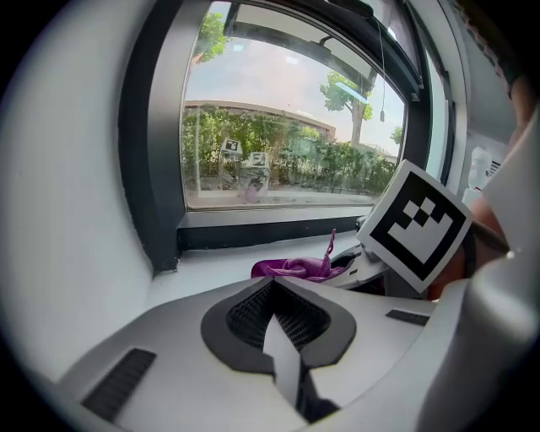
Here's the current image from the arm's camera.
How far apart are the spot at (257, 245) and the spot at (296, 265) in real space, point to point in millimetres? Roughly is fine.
120 mm
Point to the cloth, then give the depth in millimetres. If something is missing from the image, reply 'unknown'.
(296, 268), 156 mm
